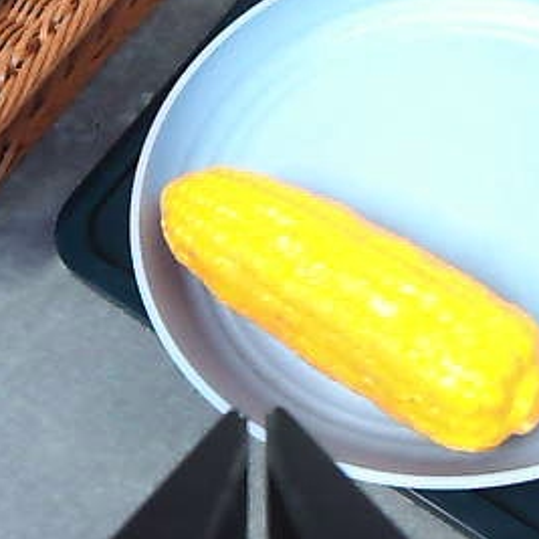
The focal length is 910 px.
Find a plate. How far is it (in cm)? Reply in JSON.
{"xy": [521, 108], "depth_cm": 31.7}
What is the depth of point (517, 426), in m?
0.235
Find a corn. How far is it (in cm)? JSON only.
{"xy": [400, 326], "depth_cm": 23.9}
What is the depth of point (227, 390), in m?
0.266
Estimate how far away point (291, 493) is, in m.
0.094
